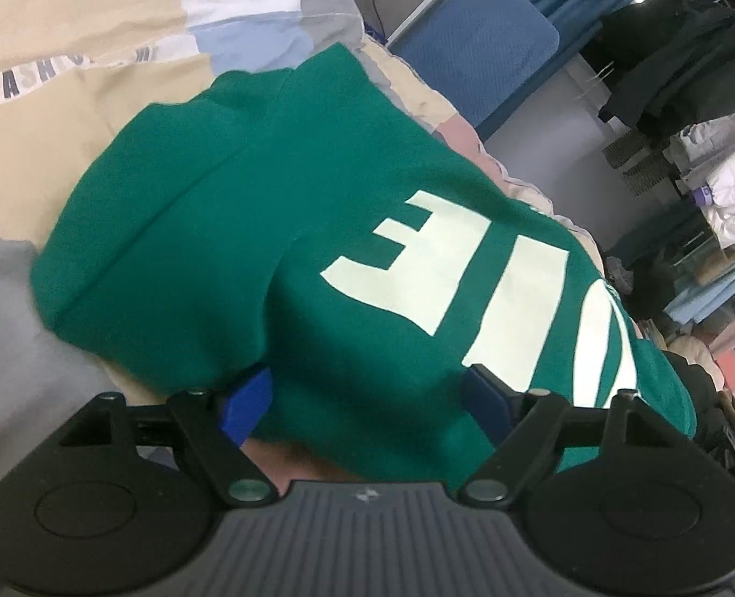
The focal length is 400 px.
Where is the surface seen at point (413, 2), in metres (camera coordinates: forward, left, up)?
(1.022, -0.149, 0.943)

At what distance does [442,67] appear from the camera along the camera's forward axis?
113.5cm

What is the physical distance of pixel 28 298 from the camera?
0.401 feet

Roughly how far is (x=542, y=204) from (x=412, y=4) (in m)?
0.85

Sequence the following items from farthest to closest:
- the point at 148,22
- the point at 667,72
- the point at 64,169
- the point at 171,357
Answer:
the point at 667,72, the point at 148,22, the point at 64,169, the point at 171,357

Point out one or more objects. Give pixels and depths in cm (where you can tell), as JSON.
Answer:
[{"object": "green sweatshirt", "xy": [242, 220]}, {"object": "blue cushion", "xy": [477, 43], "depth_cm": 106.5}, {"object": "patchwork bedspread", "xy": [47, 47]}]

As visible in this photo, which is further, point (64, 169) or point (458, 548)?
point (64, 169)

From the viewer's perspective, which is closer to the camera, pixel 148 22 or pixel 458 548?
pixel 458 548

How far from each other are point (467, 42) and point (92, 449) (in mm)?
1373

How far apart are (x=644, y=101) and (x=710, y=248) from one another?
2.464ft

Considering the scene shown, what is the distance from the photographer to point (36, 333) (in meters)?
0.12

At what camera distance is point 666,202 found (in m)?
1.93

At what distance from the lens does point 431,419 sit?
0.14 m

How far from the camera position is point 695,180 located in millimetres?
1062

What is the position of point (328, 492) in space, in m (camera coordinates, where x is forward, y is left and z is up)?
(0.062, 0.007, -0.033)

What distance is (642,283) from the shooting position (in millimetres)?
1822

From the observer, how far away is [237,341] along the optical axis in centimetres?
13.7

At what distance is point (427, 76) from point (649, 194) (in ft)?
5.61
